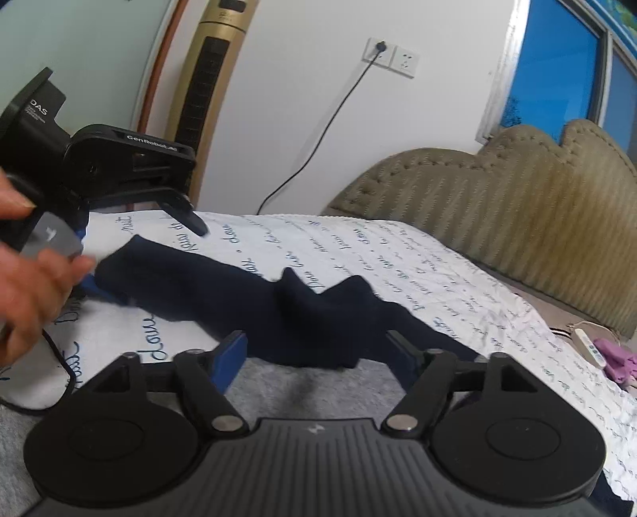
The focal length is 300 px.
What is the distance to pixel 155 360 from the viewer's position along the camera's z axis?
0.596 feet

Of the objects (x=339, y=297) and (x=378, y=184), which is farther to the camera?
(x=378, y=184)

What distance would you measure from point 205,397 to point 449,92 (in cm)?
105.2

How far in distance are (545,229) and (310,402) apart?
1.13 m

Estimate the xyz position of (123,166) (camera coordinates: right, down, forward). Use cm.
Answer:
(-12.1, -6.3, 15.2)

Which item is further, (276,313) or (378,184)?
(378,184)

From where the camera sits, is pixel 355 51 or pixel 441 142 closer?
pixel 355 51

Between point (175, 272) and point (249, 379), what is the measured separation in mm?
118

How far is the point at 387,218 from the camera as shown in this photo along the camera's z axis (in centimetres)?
91.7

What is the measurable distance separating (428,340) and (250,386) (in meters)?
0.22

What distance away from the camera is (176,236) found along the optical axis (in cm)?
32.8

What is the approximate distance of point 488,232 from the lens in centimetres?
90.7

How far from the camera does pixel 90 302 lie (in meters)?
0.20

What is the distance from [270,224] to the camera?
465mm

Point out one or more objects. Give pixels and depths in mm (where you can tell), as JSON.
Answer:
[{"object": "small dark navy garment", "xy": [247, 294], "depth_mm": 274}, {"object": "remote", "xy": [589, 342]}, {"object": "gold tower fan", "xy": [207, 92], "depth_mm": 614}, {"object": "tufted olive headboard", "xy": [498, 199], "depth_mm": 858}]

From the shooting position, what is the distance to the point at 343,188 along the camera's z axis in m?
0.93

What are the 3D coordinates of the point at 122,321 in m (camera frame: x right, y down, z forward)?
(-0.152, 0.044, 0.196)

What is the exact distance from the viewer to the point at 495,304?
1.737ft
